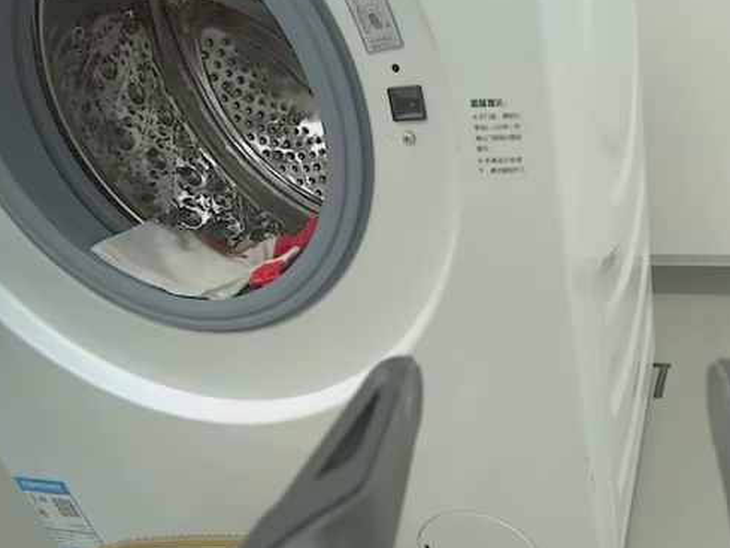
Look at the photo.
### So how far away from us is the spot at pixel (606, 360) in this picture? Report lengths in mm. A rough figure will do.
about 482 mm

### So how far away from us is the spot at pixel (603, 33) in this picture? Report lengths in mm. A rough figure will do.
about 488 mm

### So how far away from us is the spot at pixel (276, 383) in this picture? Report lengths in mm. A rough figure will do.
about 562 mm

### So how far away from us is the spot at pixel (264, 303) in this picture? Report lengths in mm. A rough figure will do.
about 525 mm

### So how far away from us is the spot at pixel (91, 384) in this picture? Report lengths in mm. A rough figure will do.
about 620 mm

